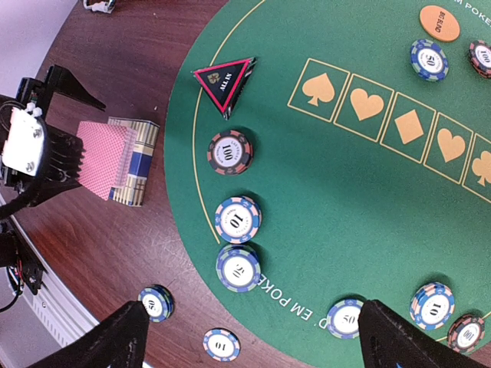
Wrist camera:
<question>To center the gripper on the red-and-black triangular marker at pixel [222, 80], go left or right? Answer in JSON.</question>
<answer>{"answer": "left"}</answer>
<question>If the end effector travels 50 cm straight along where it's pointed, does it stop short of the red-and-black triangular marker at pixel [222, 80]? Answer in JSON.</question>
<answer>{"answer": false}</answer>
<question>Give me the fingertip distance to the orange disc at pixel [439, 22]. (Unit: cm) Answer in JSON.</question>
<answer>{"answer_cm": 31.8}</answer>
